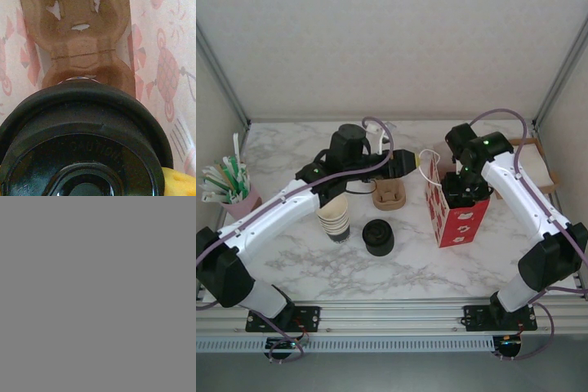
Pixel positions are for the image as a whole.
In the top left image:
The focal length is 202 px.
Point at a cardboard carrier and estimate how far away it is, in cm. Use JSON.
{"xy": [81, 33], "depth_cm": 21.9}
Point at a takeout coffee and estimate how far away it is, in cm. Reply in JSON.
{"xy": [81, 130], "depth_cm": 7.0}
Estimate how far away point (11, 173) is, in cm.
7.5
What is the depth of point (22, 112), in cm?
8.5
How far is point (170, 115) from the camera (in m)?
0.144
